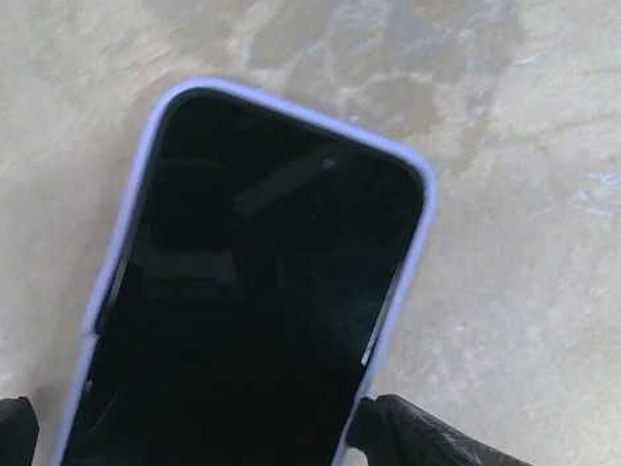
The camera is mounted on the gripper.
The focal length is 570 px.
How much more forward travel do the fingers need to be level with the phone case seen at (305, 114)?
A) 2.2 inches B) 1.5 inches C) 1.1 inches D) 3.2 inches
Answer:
A
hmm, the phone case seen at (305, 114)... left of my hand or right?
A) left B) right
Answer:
B
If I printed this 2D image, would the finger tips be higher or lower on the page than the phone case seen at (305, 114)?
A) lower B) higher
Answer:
A
